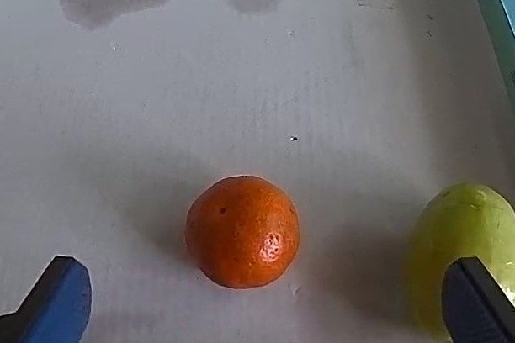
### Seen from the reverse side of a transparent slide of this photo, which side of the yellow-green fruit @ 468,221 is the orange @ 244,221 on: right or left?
Right

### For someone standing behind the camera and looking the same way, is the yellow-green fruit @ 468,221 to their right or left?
Right

